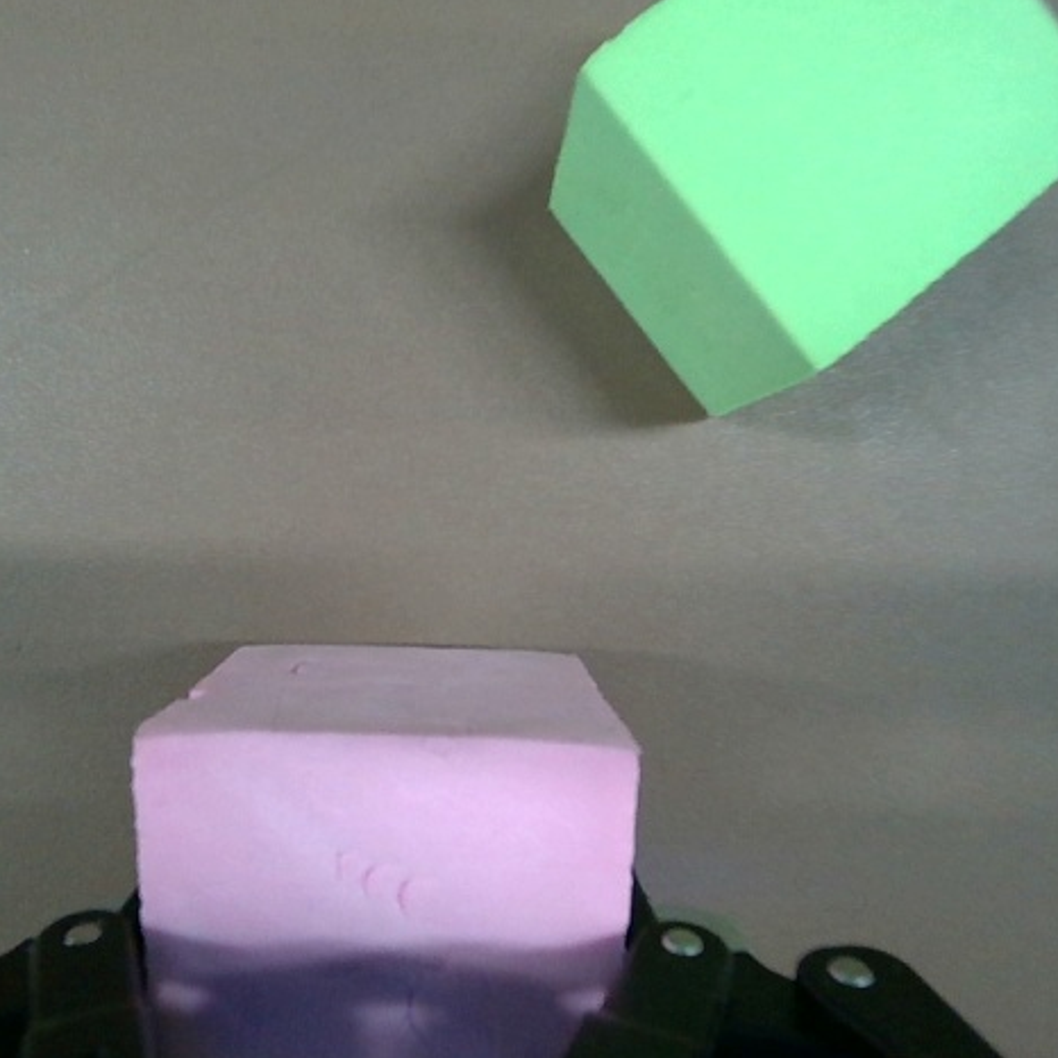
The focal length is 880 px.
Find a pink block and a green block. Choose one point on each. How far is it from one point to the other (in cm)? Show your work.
Pink block: pixel (389, 832), depth ~ 10.7 cm
Green block: pixel (782, 160), depth ~ 13.0 cm
Difference across the image ~ 10.8 cm
Depth difference = 13.0 - 10.7 = 2.3 cm
Total distance = sqrt(difference across the image**2 + depth difference**2) = sqrt(10.8**2 + 2.3**2) = 11.0 cm
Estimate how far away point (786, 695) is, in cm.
19.4
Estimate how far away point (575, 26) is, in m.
0.19
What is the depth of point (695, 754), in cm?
19.4
